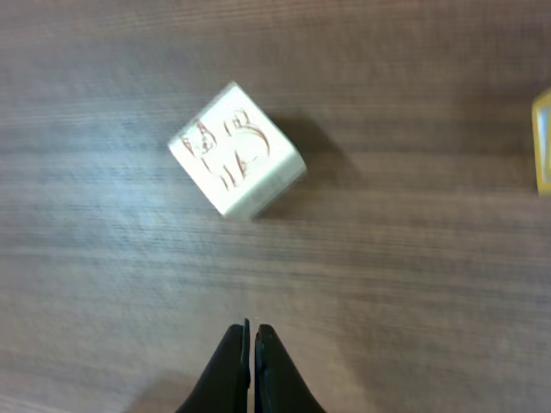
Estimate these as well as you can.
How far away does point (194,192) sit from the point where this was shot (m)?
0.150 m
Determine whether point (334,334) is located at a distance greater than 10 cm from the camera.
yep
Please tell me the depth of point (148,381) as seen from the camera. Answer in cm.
14.8 cm
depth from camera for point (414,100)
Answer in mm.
136 mm
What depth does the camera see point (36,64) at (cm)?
17.1 cm
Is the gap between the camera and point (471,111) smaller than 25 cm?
yep
